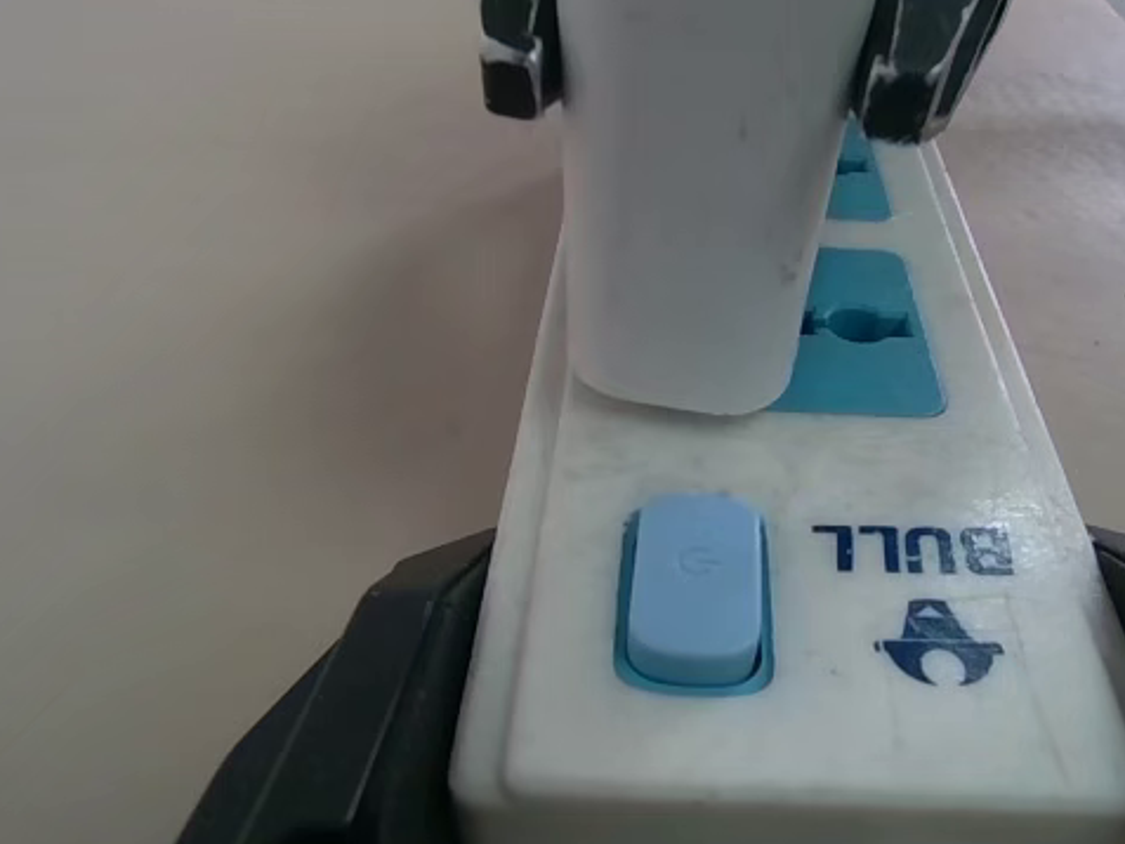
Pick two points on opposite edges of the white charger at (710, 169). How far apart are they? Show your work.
Real span ≈ 2.2 cm
Edge pixels: (564, 169), (833, 169)
Apparent span = 833 - 564 = 269 px
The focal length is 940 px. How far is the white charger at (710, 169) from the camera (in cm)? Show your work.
Distance = focal length × real span / apparent span = 940 × 2.2 / 269 = 7.7 cm
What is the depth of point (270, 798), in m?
0.06
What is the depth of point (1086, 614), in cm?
8.1
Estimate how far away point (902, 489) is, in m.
0.09
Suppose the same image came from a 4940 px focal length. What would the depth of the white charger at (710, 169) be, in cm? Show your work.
Distance = focal length × real span / apparent span = 4940 × 2.2 / 269 = 40.4 cm
